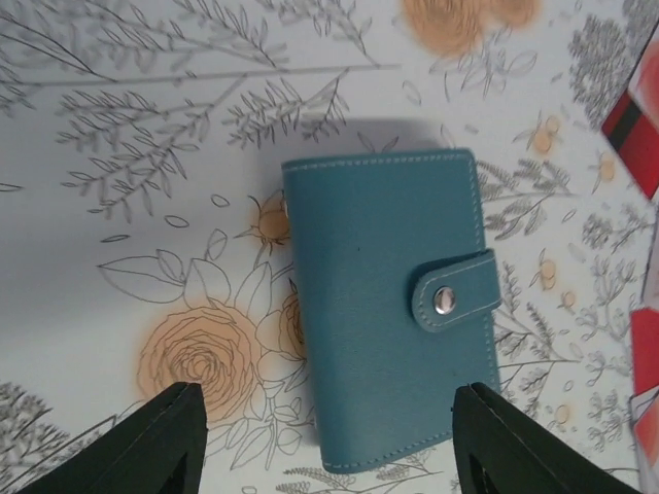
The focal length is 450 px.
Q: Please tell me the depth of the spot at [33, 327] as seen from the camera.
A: about 125 mm
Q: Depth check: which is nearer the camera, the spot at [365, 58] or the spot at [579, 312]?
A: the spot at [365, 58]
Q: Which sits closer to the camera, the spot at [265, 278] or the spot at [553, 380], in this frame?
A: the spot at [265, 278]
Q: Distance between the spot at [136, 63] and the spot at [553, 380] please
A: about 218 mm
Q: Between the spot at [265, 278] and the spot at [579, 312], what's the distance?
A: about 160 mm
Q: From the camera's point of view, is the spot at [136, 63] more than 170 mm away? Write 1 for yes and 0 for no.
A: 0
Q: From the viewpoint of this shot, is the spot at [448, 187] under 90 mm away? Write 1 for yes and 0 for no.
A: 0
